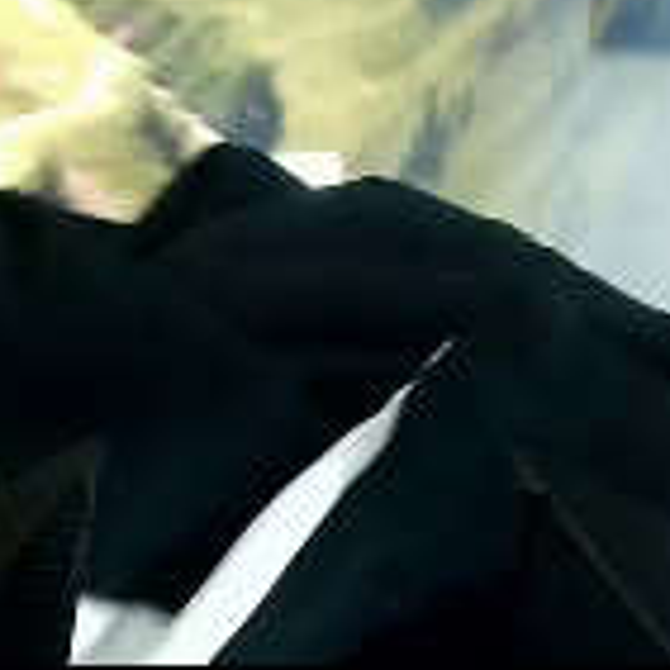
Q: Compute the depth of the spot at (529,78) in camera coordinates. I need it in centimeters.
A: approx. 57.5 centimeters
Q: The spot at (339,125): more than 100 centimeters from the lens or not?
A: no
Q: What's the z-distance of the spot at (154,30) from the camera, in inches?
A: approx. 14.7 inches
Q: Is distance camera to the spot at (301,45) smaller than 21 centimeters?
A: no
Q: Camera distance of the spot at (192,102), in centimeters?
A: approx. 39.3 centimeters
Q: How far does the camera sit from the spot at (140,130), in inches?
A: approx. 14.8 inches
